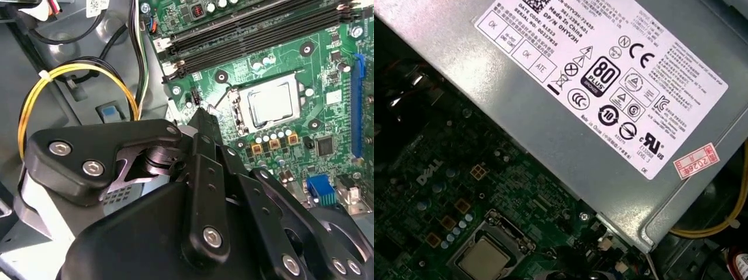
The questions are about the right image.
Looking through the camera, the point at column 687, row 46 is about 9 cm away.
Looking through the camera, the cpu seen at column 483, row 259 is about 22 cm away.
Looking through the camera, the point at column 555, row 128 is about 9 cm away.
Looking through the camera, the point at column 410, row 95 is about 19 cm away.
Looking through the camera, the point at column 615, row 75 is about 9 cm away.
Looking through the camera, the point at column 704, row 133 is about 9 cm away.
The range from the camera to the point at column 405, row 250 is 22 cm.
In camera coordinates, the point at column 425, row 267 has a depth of 22 cm.
